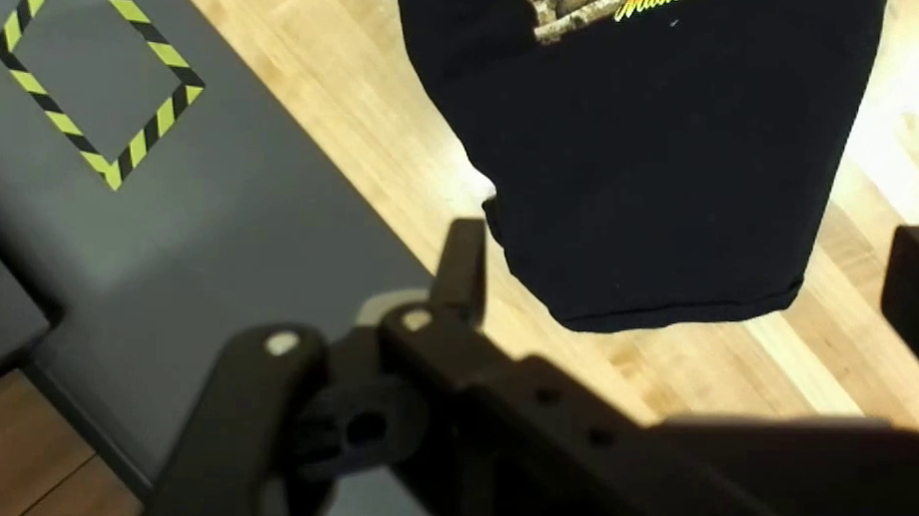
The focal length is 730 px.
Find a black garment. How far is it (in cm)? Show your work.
Location: (674, 142)
Edge pixels: (422, 82), (864, 94)
Size in pixels = √((864 − 422)² + (94 − 82)²) = 442 px
Physical size ≈ 28.0 cm
Distance from the camera = focal length × physical size ÷ size in pixels = 730 × 28.0 ÷ 442 = 46.2 cm
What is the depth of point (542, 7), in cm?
45.0
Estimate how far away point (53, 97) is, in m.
1.790
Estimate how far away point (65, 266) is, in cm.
197.1
